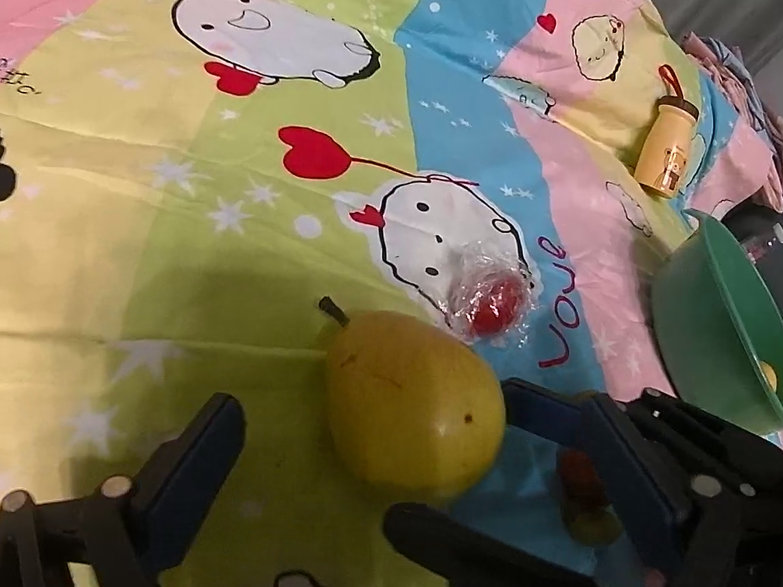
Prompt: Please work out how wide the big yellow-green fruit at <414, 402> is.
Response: ~5.4 centimeters.

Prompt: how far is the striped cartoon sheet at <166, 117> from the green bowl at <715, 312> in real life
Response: ~34.4 centimeters.

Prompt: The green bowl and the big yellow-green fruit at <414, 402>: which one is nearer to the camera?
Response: The big yellow-green fruit.

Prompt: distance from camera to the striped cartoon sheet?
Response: ~16.5 centimeters.

